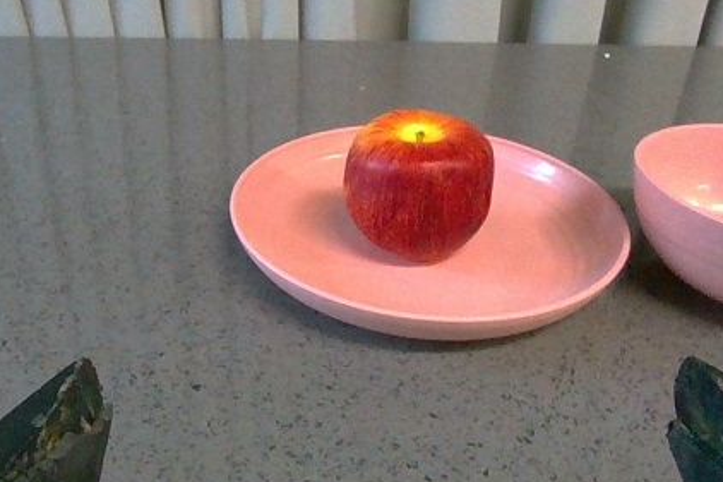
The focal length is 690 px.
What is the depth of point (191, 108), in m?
0.539
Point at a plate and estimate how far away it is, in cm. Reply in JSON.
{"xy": [283, 239], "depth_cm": 34.9}
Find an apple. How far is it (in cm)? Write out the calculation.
Location: (418, 186)
Endpoints: (344, 166), (490, 203)
Apparent size = √((490 - 344)² + (203 - 166)²) = 151 px
Real size ≈ 7.0 cm
Distance = focal length × real size / apparent size = 690 × 7.0 / 151 = 32.0 cm
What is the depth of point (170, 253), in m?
0.350
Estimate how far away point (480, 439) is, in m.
0.243
